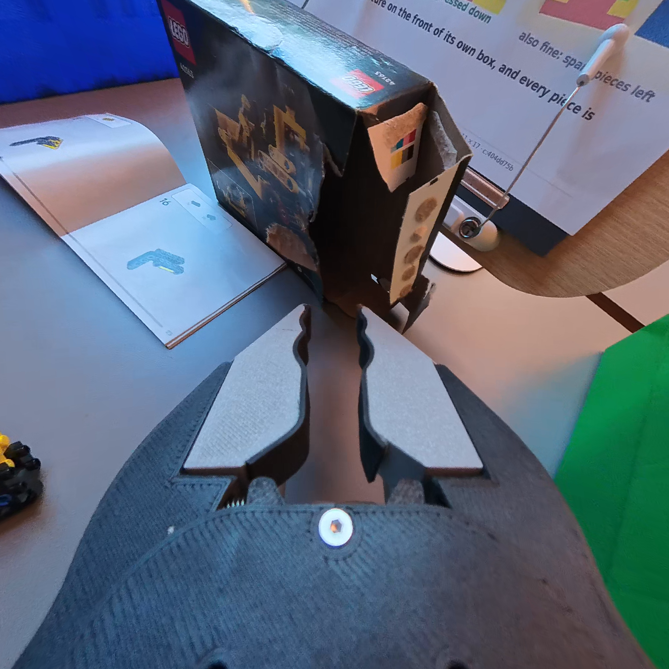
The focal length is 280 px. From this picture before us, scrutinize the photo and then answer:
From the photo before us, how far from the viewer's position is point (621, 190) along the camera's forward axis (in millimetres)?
133

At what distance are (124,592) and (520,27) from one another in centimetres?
24.9

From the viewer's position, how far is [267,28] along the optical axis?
4.60 inches

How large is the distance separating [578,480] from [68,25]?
51.4 centimetres

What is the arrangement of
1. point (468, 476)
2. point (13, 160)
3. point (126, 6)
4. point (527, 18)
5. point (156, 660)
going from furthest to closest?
1. point (126, 6)
2. point (13, 160)
3. point (527, 18)
4. point (468, 476)
5. point (156, 660)

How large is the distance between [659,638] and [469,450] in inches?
3.20

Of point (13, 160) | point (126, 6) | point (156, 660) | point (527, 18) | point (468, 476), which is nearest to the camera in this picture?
point (156, 660)

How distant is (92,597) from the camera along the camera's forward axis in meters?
0.045

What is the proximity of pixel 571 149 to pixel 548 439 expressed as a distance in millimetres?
165

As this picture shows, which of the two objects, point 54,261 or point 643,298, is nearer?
point 54,261

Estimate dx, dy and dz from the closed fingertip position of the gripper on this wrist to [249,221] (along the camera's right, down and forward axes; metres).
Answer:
(-0.066, -0.074, 0.065)

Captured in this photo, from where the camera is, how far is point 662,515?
0.330ft

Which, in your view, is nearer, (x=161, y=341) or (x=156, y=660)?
(x=156, y=660)

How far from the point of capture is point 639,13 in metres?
0.119

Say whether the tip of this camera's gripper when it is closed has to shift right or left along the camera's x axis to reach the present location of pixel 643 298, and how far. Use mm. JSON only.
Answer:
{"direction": "right", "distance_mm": 288}

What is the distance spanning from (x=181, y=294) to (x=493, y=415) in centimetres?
19.0

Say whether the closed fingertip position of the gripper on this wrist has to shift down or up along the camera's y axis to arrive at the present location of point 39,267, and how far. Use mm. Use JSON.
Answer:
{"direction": "up", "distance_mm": 30}

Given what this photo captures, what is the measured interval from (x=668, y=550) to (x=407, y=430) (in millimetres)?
103

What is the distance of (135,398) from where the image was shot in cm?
15.4

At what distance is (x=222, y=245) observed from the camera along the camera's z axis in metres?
0.213

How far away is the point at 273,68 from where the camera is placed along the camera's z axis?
11.3 centimetres

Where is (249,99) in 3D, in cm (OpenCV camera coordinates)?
(-4.1, -11.3, 13.5)

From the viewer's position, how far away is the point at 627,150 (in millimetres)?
129

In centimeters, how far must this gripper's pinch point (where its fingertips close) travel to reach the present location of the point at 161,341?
10.9

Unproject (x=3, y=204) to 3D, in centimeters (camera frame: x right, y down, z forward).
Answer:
(-23.9, -9.4, 20.3)

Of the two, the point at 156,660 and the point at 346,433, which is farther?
the point at 346,433

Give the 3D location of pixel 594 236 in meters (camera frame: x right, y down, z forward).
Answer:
(0.132, -0.050, 0.143)
